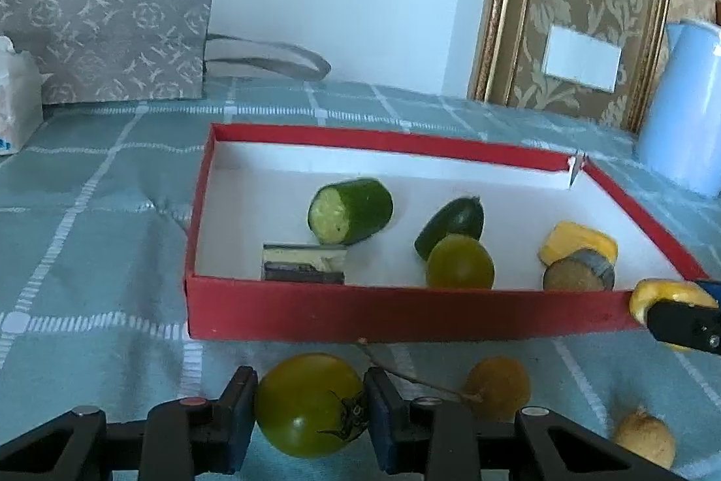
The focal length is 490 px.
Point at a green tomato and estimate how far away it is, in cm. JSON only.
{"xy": [309, 405], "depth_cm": 12.8}
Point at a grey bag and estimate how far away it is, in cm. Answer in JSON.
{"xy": [102, 40], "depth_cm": 42.7}
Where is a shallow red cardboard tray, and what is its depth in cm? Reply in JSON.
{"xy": [262, 172], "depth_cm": 34.8}
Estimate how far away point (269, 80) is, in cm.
59.6
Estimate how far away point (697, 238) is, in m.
0.380
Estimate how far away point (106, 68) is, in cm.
43.6
